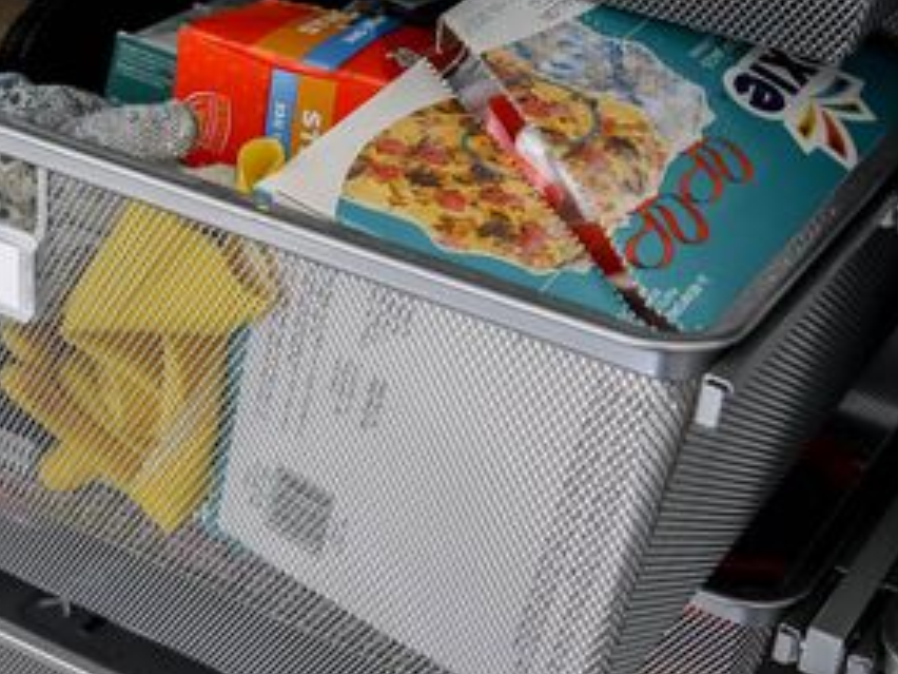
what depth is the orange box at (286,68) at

It's about 116cm away.

